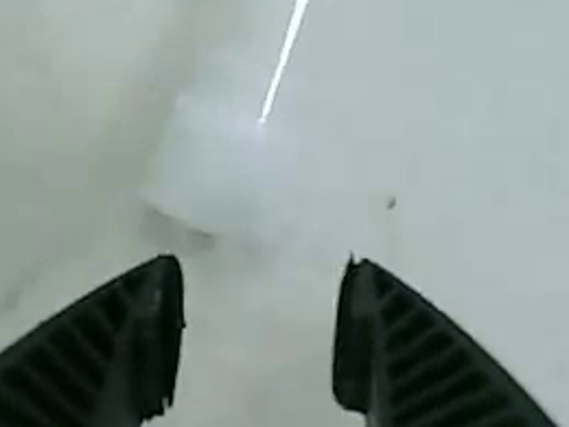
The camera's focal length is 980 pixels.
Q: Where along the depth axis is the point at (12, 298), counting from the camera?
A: around 7.0 inches
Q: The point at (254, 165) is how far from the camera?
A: around 6.6 inches
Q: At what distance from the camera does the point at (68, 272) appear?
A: around 6.9 inches
